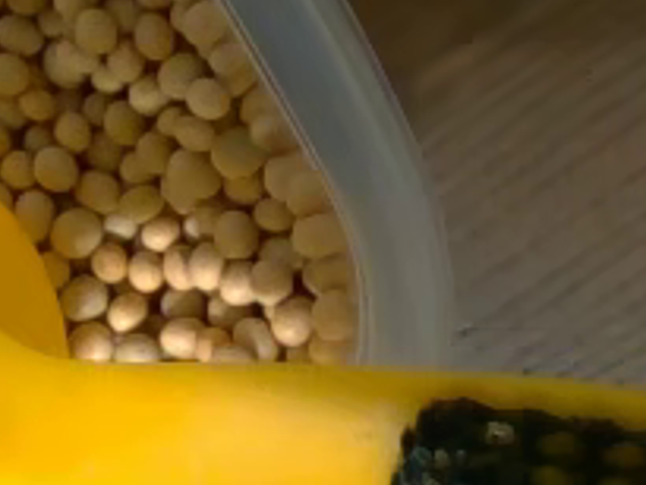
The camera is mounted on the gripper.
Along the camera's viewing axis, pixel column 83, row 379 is twelve centimetres out.
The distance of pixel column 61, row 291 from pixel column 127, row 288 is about one centimetre.
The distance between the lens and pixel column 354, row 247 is twelve centimetres.
